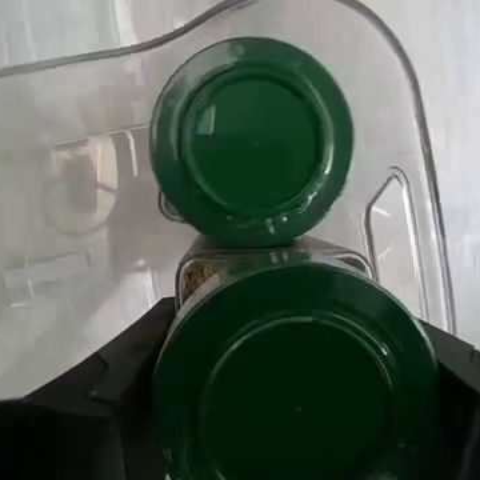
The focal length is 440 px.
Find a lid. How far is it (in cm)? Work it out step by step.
Pixel: (296, 368)
Edges: (156, 371), (435, 368)
Size in pixels = √((435 - 156)² + (371 - 368)²) = 279 px
Real size ≈ 4.5 cm
Depth = focal length · real size / size in pixels = 440 · 4.5 / 279 = 7.1 cm
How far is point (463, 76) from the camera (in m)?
0.204
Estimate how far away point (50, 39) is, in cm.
18.9
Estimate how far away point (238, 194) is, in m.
0.087
